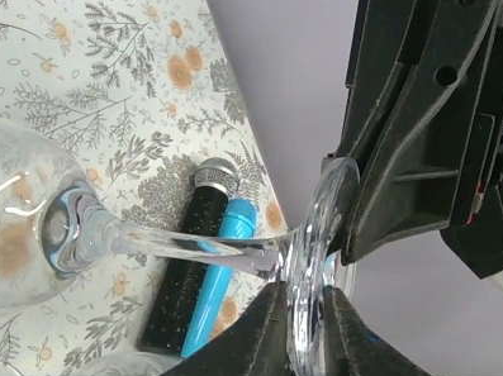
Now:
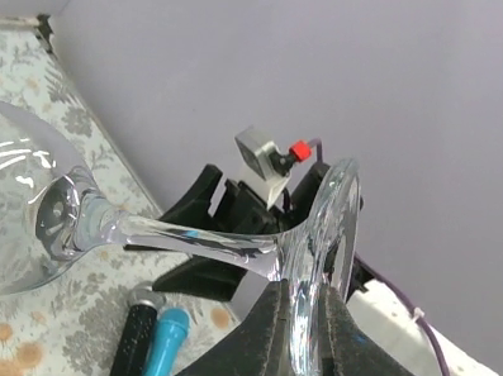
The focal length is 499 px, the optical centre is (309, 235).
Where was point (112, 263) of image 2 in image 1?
[179, 124]
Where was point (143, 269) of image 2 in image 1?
[210, 139]
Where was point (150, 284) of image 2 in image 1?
[224, 163]
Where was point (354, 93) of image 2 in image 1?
out of view
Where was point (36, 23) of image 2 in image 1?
out of view
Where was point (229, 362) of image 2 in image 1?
on the gripper
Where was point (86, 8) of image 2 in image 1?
out of view
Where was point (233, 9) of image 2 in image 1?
out of view
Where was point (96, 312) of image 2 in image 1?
[158, 184]
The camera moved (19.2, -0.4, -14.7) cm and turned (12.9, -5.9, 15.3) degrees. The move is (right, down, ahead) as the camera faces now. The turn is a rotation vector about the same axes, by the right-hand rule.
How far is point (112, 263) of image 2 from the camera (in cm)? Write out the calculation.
Same point in image 1: (179, 124)
Lens distortion: small
Corrected for the turn = (179, 124) rotated by (-12.9, 5.9, -15.3) degrees = (225, 268)
Disparity in x = 225 - 112 = 113 px
Pixels from centre = 225 - 309 = -84 px
Depth = (focal length * move right - pixels from centre * move ahead) / disparity = (499 * 19.2 - (-84) * (-14.7)) / 113 = (9580.8 - 1234.8) / 113 = 8346 / 113 = 73.9 cm
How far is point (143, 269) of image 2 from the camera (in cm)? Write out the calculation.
Same point in image 1: (210, 139)
Lens distortion: small
Corrected for the turn = (210, 139) rotated by (-12.9, 5.9, -15.3) degrees = (257, 274)
Disparity in x = 257 - 143 = 114 px
Pixels from centre = 257 - 309 = -52 px
Depth = (focal length * move right - pixels from centre * move ahead) / disparity = (499 * 19.2 - (-52) * (-14.7)) / 114 = (9580.8 - 764.4) / 114 = 8816.4 / 114 = 77.3 cm
